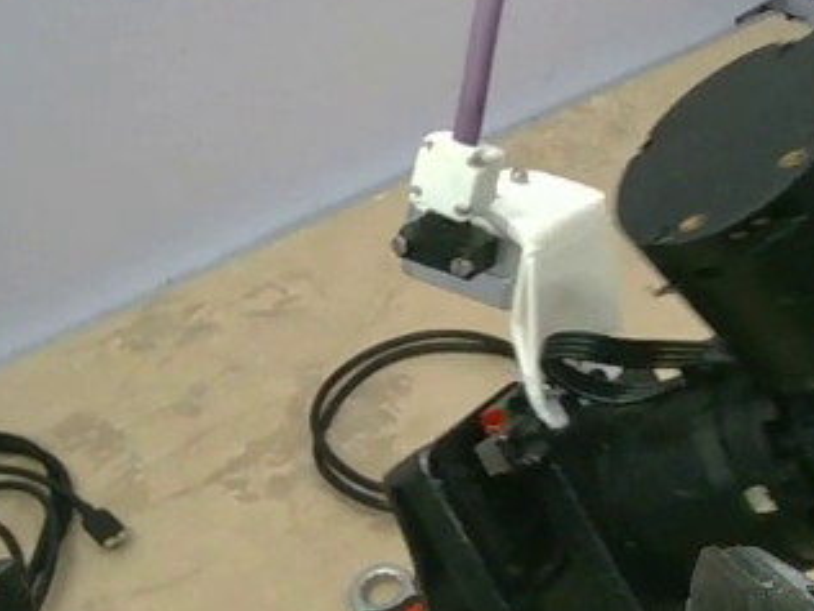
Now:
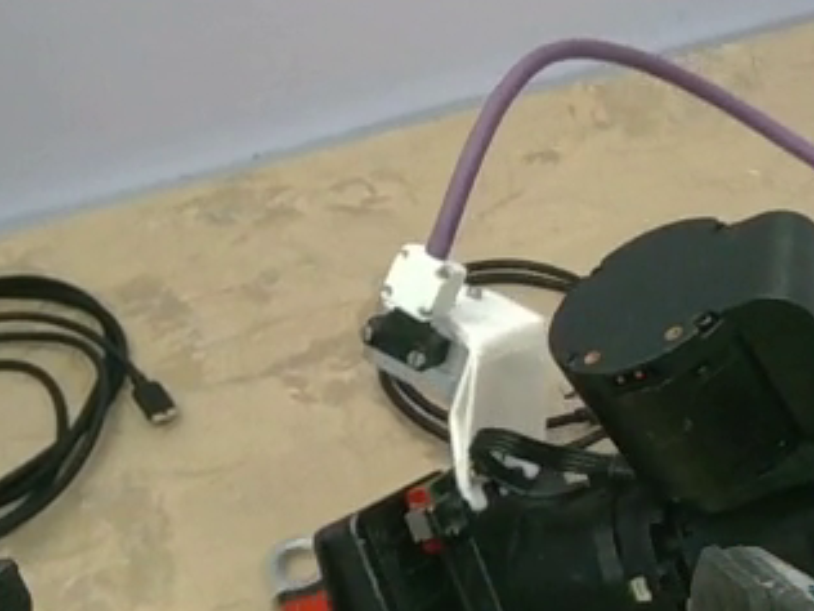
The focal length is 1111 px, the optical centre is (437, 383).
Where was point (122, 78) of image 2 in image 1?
[27, 230]
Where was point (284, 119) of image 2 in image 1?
[190, 241]
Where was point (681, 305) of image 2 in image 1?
moved
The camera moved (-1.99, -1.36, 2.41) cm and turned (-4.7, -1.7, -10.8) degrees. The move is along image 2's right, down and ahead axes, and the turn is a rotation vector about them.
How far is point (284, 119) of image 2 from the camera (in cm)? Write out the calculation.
Match in image 1: (190, 241)
Lens distortion: small
Corrected for the turn = (190, 241) rotated by (4.7, 1.7, 10.8) degrees = (260, 107)
Shift in x = 260 - 284 = -24 px
Pixels from centre = 260 - 437 = -177 px
Depth = (focal length * move right - pixels from centre * move ahead) / shift = (1111 * (-1.99) - (-177) * 2.41) / (-24) = (-2210.89 - (-426.57)) / (-24) = -1784.32 / (-24) = 74.3 cm
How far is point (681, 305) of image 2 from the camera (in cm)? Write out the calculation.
Match in image 1: it moved, so can't triangulate
Depth by eye: about 26.6 cm
